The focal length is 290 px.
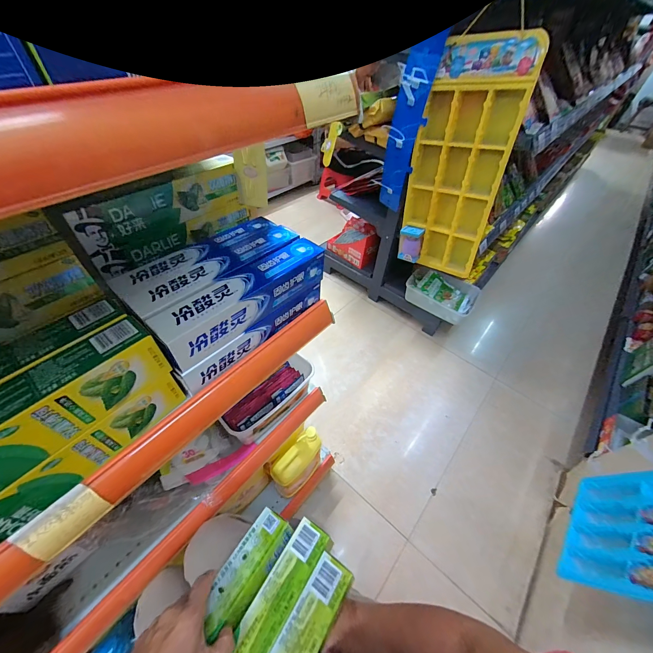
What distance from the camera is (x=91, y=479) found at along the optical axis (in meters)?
0.28

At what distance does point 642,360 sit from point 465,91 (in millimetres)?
1017

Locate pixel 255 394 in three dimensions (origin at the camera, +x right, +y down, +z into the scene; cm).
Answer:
(-15.7, 15.0, 63.7)

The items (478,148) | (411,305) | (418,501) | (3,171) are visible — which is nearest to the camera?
(3,171)

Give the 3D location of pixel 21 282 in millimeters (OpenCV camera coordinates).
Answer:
(-336, -48, 317)

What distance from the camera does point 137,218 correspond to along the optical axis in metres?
0.35

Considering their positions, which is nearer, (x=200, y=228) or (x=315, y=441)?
(x=200, y=228)

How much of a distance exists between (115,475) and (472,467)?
3.867 feet

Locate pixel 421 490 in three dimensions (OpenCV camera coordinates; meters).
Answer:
(0.339, 0.583, 1.025)

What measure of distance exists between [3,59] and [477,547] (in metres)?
1.23

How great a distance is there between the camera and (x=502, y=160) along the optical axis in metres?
0.70

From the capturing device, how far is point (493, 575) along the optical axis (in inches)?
31.65

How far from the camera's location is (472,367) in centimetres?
145.0

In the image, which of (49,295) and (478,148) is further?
(478,148)

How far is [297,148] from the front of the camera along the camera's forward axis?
5.356 ft

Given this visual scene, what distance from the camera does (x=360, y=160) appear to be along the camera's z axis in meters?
1.41

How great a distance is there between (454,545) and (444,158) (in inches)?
44.89

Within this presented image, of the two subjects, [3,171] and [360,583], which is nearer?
[3,171]

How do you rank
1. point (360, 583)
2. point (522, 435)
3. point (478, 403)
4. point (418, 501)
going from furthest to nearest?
point (478, 403) → point (522, 435) → point (418, 501) → point (360, 583)

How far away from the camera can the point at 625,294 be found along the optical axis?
1.21m

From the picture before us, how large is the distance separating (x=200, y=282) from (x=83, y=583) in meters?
0.53

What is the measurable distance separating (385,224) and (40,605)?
131.7 cm

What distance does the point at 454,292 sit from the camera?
4.365ft
